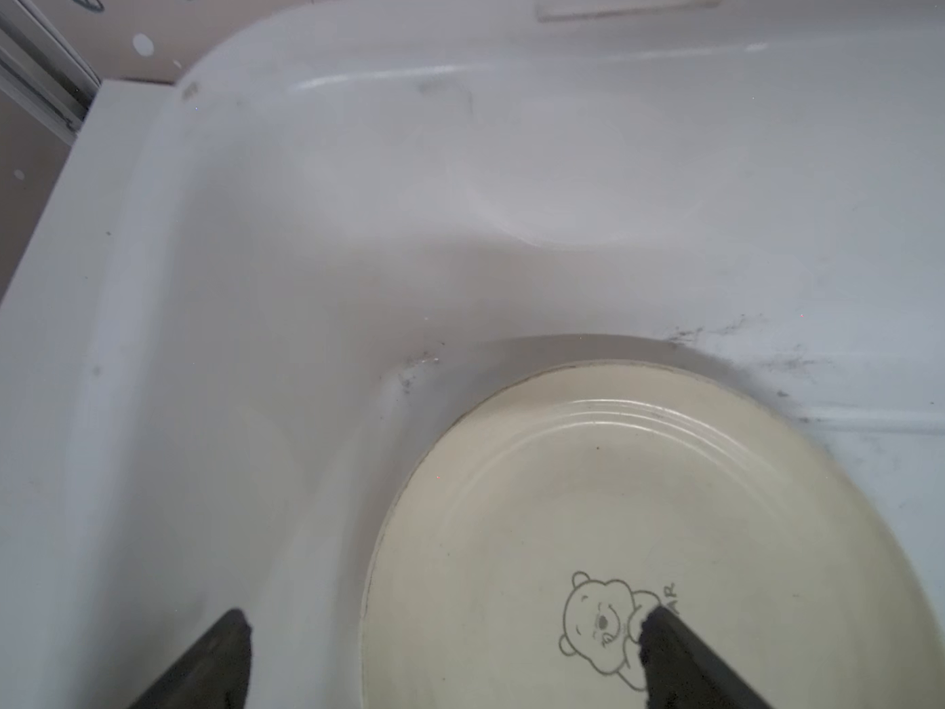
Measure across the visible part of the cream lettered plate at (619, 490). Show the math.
Actual size ≈ 20.5 cm
Edges: (369, 574), (912, 574)
Size in the image = 912 − 369 = 543 px
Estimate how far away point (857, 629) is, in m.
0.173
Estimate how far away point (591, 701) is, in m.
0.184
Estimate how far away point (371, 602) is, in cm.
18.2
